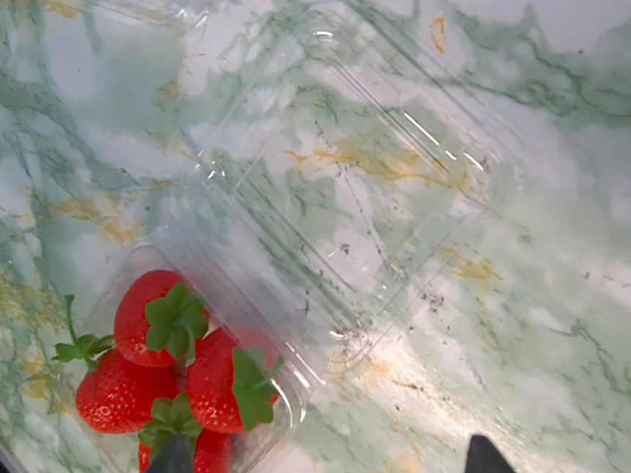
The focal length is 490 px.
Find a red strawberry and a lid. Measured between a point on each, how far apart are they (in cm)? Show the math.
Red strawberry: at (217, 452), depth ≈ 21.2 cm
Lid: at (348, 172), depth ≈ 19.4 cm
Difference across the image ≈ 12.6 cm
Depth difference = 21.2 - 19.4 = 1.8 cm
Straight-line distance = √(difference across the image² + depth difference²) = √(12.6² + 1.8²) = 12.7 cm
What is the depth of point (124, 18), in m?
0.231
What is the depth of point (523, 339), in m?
0.175
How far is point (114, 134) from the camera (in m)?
0.238
